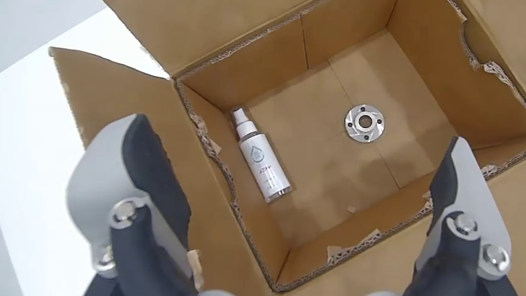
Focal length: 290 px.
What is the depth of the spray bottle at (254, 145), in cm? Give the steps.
Real size ≈ 13.8 cm
Edges: (236, 109), (280, 196)
Apparent size = √((280 - 236)² + (196 - 109)²) = 97 px
Depth = focal length · real size / apparent size = 290 · 13.8 / 97 = 41.3 cm
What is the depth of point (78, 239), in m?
0.431
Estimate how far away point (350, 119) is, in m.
0.431
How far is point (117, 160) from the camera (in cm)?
8.2
